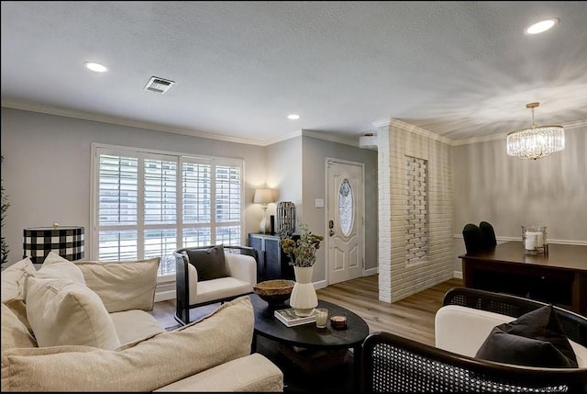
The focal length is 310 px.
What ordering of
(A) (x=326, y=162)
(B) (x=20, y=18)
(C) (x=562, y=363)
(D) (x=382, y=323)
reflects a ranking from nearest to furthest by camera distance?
(B) (x=20, y=18)
(C) (x=562, y=363)
(D) (x=382, y=323)
(A) (x=326, y=162)

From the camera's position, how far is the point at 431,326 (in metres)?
3.09

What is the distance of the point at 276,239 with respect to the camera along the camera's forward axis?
4195mm

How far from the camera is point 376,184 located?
18.9 feet

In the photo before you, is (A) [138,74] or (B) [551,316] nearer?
(B) [551,316]

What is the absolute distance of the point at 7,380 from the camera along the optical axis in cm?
70

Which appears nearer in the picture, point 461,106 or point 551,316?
point 551,316

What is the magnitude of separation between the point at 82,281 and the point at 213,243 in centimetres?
268

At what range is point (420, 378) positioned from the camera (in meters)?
1.14

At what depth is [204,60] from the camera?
2.31 meters

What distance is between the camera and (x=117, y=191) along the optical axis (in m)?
3.76

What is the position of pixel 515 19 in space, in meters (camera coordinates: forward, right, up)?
(1.79, 1.29, 1.03)

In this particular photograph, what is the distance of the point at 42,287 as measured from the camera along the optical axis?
1.33 m

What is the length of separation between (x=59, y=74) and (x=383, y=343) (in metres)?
3.05

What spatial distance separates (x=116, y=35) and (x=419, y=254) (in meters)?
4.36

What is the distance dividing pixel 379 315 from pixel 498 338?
2372 millimetres

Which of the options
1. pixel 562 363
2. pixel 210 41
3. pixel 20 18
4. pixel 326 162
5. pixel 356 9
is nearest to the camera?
pixel 20 18

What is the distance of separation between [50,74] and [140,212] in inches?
72.4

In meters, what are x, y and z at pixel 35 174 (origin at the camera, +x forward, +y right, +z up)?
(3.23, -2.71, 0.24)

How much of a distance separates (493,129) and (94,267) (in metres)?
5.12

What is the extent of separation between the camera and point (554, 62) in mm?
2412

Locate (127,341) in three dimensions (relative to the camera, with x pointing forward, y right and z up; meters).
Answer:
(1.79, -0.97, -0.83)
